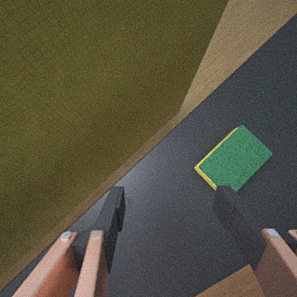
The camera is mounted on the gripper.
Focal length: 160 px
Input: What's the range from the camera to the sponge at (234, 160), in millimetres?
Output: 227 millimetres
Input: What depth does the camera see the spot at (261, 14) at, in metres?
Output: 1.462 metres
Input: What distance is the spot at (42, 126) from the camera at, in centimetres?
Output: 31.4 centimetres
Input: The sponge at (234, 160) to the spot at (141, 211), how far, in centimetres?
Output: 15.8 centimetres
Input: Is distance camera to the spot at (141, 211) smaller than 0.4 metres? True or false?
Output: true
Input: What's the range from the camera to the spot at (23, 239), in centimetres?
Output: 75.1 centimetres
